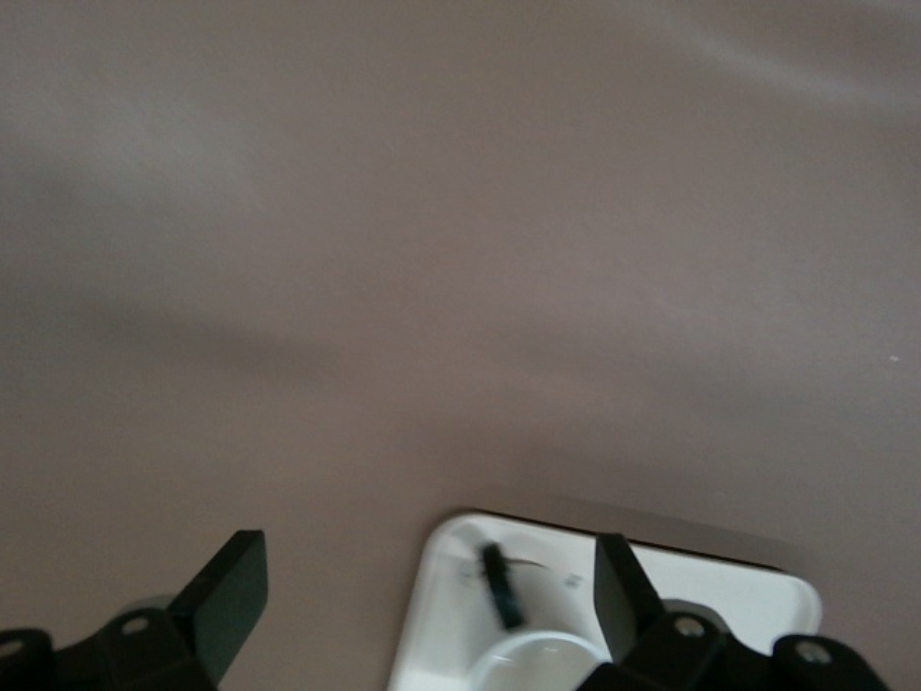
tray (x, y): (439, 612)
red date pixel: No red date in this image.
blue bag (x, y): Not visible.
